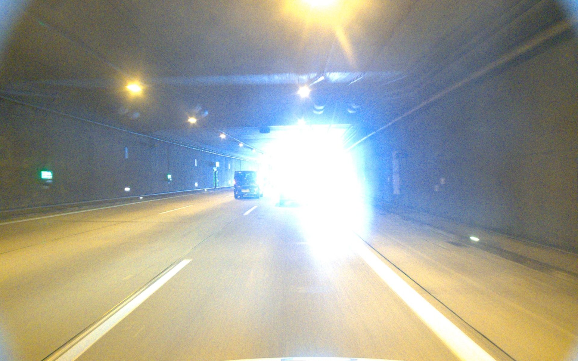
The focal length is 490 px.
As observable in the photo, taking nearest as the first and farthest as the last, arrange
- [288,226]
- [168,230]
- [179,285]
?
1. [179,285]
2. [168,230]
3. [288,226]

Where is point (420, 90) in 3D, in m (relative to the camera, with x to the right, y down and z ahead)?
(4.51, -2.95, 17.33)

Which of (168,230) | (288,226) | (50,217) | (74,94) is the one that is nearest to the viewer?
(168,230)

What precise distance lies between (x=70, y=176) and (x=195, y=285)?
1928cm

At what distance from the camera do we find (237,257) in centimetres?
928

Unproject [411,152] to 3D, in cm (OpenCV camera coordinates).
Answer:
(522, -106, 2148)

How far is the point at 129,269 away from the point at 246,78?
466 inches

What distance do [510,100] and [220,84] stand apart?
13.8 m

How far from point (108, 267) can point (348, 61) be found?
10.6 m

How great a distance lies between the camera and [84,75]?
17173 millimetres

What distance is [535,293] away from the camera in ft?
21.8

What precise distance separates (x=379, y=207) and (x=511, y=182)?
1271cm

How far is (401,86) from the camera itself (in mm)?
23115

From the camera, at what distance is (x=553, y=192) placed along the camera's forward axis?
9.91 metres

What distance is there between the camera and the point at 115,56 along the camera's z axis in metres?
14.5

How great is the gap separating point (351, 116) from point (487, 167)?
67.1 feet

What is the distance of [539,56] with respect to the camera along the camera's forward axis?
1029 centimetres

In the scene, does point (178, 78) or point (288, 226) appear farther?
point (178, 78)

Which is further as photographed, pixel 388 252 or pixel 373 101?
pixel 373 101

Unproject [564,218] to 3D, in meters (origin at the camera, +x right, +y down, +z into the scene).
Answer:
(5.31, 0.76, 9.55)

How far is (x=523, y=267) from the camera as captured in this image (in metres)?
8.58

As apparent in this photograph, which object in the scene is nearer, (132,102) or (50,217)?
(50,217)

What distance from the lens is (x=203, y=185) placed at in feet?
180
